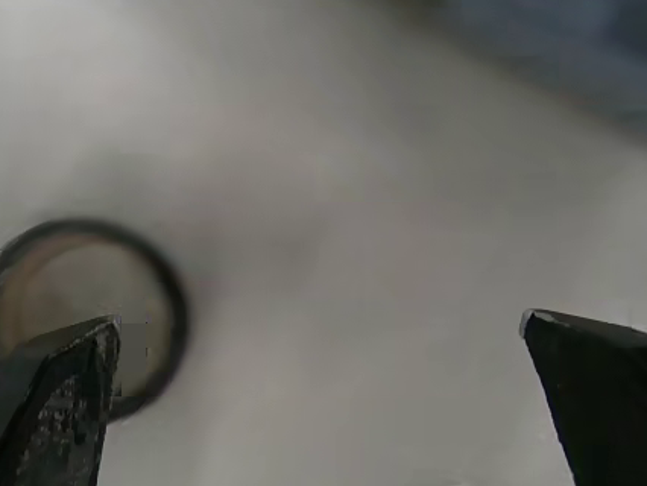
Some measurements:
Let me know the depth of the tape roll at (167,316). [centimetres] Tell me briefly.
Answer: Approximately 12.7 centimetres.
What's the range from the camera to pixel (193,296), in centimetres? Tell me briefly.
Answer: Roughly 12.8 centimetres.
How far is the tape roll at (167,316) located from pixel (292,385), in centimetres? Tell me briefly.
Answer: Looks like 3.1 centimetres.
Please report the distance between the lens and pixel (224,102). [centimetres] Tell me briefly.
Answer: 13.2 centimetres or so.
In this picture, how far from the camera is pixel (237,269), in centimetres? Answer in a sentence.
Answer: I'd estimate 13.0 centimetres.
quick q: pixel (292,385) under 20 centimetres from the cam?
Answer: Yes
